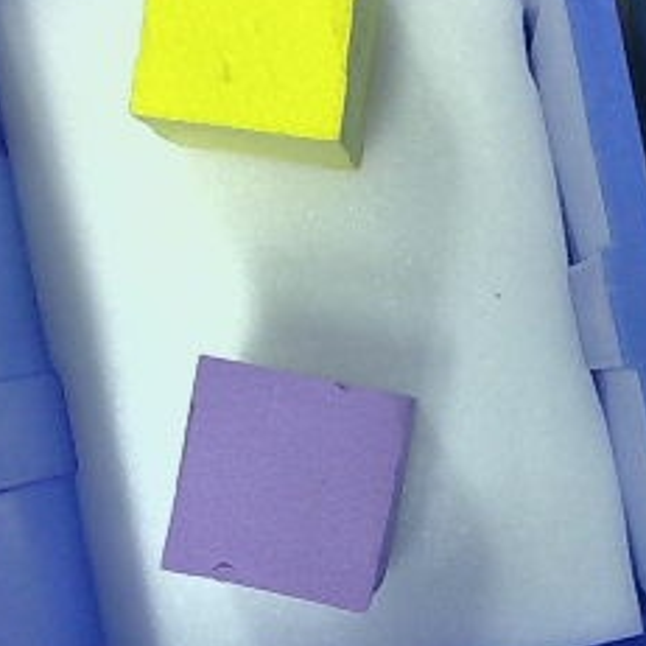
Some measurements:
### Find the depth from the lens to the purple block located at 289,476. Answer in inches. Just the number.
14.0

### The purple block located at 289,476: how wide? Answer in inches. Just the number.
2.4

